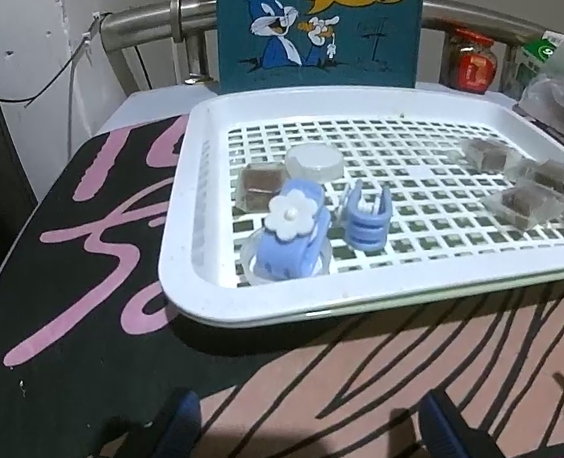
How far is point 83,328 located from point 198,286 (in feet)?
0.257

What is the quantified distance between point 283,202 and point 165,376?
0.287ft

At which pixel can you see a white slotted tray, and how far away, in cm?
[218,304], 12.4 cm

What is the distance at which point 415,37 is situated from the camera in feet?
1.378

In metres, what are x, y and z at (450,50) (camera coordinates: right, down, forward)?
(0.255, -0.297, 0.497)

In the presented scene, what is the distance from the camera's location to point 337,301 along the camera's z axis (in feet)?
0.402

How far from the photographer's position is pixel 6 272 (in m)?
0.195

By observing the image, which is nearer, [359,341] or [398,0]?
[359,341]

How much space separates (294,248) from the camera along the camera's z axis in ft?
0.486

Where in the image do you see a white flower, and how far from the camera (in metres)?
[291, 215], 0.150 metres

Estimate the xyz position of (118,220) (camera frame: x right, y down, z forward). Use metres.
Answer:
(-0.109, -0.009, 0.231)

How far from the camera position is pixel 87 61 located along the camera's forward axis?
40.1cm

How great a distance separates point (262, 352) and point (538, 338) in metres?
0.136

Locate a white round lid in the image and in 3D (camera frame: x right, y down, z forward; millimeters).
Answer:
[315, 163], at (20, -42, 231)

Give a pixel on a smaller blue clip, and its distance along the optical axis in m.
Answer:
(366, 220), 0.169 m

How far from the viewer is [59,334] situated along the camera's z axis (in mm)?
157

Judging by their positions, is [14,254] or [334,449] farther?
[14,254]

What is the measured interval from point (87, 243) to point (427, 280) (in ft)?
0.650

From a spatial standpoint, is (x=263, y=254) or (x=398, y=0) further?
(x=398, y=0)

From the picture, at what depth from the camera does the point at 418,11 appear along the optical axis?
39.8 centimetres

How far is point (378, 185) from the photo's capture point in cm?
23.3
